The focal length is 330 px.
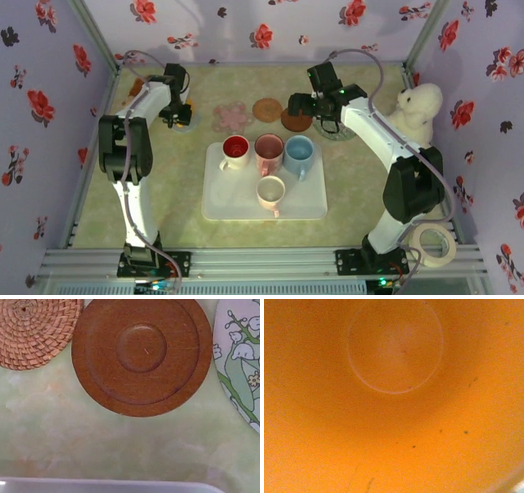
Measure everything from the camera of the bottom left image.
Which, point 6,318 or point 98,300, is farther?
point 6,318

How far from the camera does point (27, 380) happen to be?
0.909 feet

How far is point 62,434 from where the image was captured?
26.9cm

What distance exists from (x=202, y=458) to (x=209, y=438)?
0.016m

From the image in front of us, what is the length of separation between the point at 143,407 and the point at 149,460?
42 mm

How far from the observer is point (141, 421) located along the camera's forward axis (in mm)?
258

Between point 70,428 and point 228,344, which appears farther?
point 70,428

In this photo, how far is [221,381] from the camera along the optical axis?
0.807 ft

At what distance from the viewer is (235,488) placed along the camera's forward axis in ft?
0.796

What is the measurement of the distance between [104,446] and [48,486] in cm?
5.5

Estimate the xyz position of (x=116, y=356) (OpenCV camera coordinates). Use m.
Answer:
(-0.011, -0.031, 0.256)

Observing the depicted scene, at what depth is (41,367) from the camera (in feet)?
0.903

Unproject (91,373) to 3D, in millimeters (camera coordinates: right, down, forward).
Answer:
(-30, -18, 257)

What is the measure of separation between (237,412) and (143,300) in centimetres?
11.1

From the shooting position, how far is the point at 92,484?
0.252 m

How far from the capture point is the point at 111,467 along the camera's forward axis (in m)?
0.260

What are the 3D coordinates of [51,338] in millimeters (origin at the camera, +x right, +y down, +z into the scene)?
(-66, -48, 270)

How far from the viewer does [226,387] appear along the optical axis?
24.5cm

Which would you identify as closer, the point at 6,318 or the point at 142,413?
the point at 142,413

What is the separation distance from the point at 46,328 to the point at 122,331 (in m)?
0.066

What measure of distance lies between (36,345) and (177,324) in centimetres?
11.8
